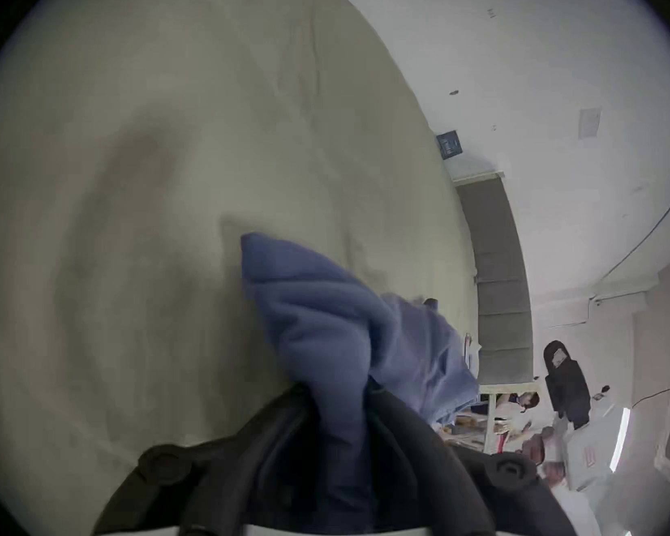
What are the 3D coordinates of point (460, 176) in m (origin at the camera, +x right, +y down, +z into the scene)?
(0.784, -0.588, 1.237)

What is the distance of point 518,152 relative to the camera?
936 millimetres

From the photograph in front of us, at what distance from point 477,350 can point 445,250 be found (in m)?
0.66

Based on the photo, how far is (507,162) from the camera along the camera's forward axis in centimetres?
103.6

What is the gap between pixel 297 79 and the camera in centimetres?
12.7

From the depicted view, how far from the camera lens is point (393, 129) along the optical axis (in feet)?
0.98

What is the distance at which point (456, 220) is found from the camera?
751 millimetres

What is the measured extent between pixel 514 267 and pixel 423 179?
2.844 ft

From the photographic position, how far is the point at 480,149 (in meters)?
1.01

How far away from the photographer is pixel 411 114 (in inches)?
19.37

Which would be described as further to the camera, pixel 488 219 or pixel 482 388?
pixel 488 219

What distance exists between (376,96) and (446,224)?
0.39 metres

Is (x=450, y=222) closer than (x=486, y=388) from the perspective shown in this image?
Yes

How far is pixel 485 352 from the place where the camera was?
33.65 inches

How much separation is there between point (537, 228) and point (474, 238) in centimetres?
128.6

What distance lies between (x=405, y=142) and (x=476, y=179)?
1132 millimetres

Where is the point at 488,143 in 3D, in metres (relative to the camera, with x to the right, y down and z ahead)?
(0.830, -0.694, 0.958)

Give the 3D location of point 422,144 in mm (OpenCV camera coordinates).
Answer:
(216, -311, 499)

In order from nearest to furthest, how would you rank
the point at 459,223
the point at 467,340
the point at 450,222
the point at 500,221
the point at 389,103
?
the point at 389,103 → the point at 450,222 → the point at 467,340 → the point at 459,223 → the point at 500,221

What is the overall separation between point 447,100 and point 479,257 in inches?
30.75

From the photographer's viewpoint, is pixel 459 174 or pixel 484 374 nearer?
pixel 484 374

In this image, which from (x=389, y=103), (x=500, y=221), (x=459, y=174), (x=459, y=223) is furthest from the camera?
(x=459, y=174)

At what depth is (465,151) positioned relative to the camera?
1049mm
